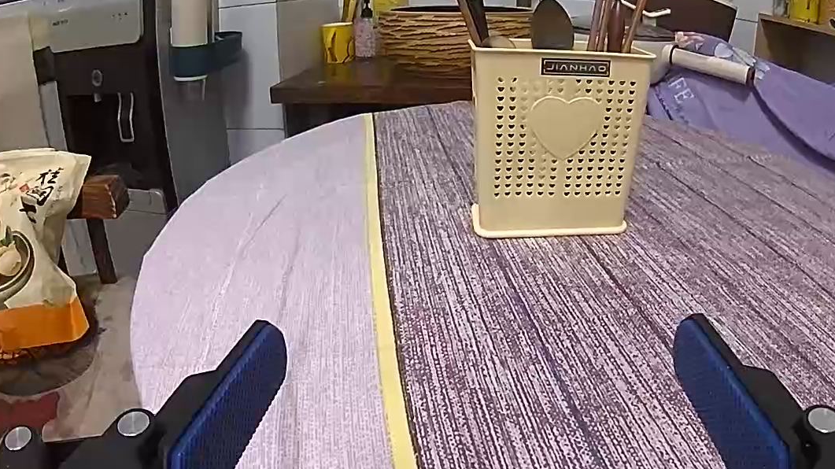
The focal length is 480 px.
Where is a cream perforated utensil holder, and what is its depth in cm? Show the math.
Pixel: (561, 145)
Opposite edges: (475, 139), (638, 138)
Size in the image = sqrt((638 - 475)^2 + (139 - 138)^2) = 163 px
Real size ≈ 13.0 cm
Distance from the camera = focal length * real size / size in the image = 480 * 13.0 / 163 = 38.3 cm
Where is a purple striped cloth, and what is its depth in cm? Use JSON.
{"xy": [600, 362], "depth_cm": 26.1}
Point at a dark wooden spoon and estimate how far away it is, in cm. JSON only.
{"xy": [551, 25], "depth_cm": 38.6}
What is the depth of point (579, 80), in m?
0.349
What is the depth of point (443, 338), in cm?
28.1
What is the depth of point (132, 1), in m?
0.675
